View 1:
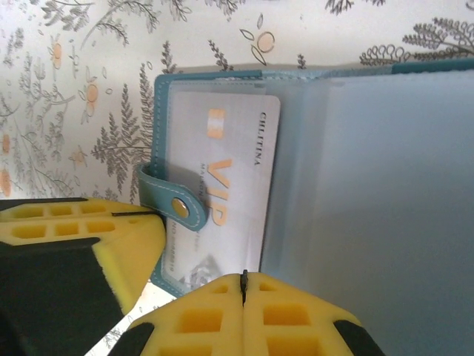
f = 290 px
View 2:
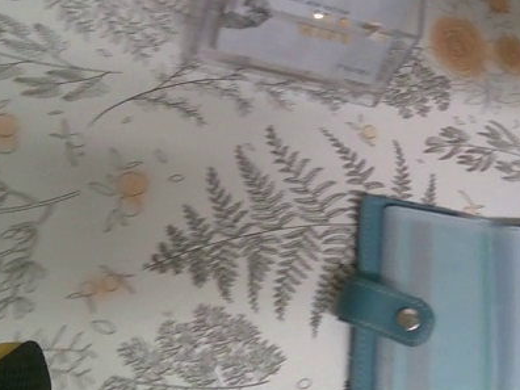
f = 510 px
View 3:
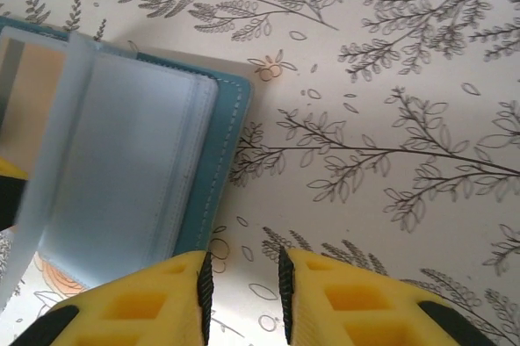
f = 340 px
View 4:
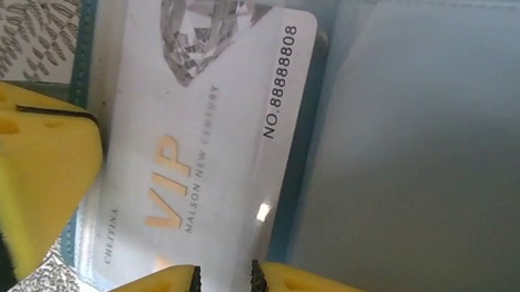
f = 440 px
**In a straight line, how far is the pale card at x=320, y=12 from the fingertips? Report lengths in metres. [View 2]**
The straight-line distance between the gripper tips and the pale card at x=320, y=12 is 0.188m.

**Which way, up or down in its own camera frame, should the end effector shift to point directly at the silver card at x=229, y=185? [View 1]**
For pointing at the silver card at x=229, y=185, the required shift in the wrist image is up.

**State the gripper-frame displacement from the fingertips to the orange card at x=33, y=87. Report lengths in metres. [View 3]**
In the end effector's own frame, reaching the orange card at x=33, y=87 takes a move of 0.096m left, 0.025m up and 0.082m forward.

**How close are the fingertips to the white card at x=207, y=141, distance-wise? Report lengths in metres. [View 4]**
Distance from the fingertips to the white card at x=207, y=141: 0.033m.

